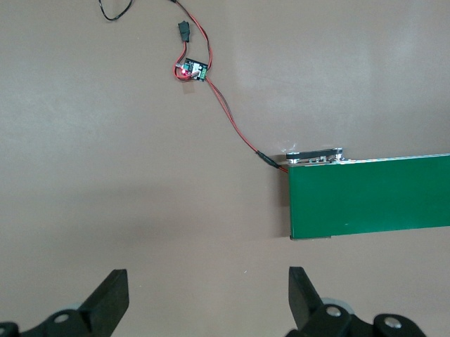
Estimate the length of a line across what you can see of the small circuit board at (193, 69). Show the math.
Real span ≈ 5.1 cm
Endpoints: (182, 65), (205, 73)
Span in pixels = √((205 − 182)² + (73 − 65)²) = 24 px
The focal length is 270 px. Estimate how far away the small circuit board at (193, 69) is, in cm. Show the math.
Distance = focal length × real span / span in pixels = 270 × 5.1 / 24 = 57.4 cm
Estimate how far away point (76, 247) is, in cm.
62.4
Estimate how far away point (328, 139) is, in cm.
59.5
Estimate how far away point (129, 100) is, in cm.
57.9
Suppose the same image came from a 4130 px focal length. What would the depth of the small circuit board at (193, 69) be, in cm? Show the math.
Distance = focal length × real span / span in pixels = 4130 × 5.1 / 24 = 877.6 cm
